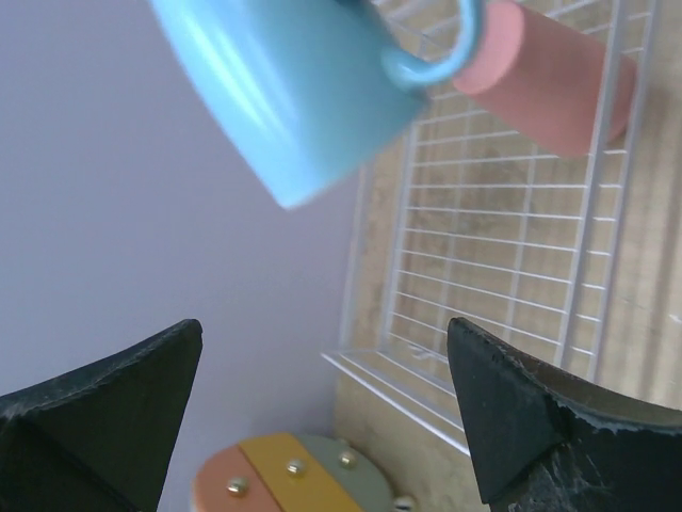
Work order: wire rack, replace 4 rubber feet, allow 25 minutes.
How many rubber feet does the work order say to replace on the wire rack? The work order says to replace 4 rubber feet.
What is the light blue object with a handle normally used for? Holding drinks
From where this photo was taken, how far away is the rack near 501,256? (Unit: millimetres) 451
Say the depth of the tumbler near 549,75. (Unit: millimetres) 267
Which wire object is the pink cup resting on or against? The white wire rack
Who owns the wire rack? The photo doesn't show who owns the wire rack, so I can't tell.
